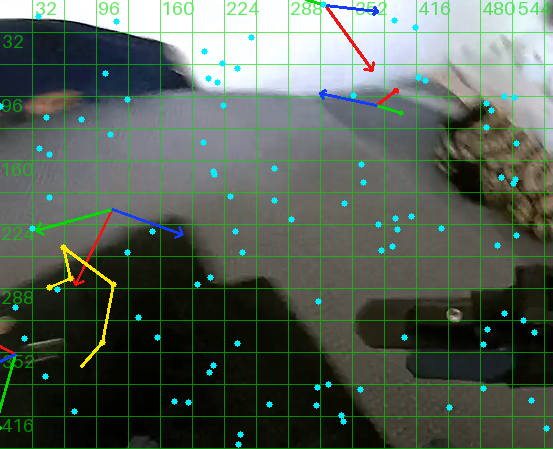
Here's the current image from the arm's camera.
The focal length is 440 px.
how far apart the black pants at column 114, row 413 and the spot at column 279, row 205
~24.9cm
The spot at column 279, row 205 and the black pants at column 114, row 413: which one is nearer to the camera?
the black pants at column 114, row 413
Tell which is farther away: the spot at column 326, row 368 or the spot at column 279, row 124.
the spot at column 279, row 124
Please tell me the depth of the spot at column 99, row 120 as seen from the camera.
~45.7cm
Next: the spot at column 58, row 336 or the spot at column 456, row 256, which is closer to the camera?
the spot at column 58, row 336
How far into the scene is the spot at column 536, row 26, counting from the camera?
~105.7cm
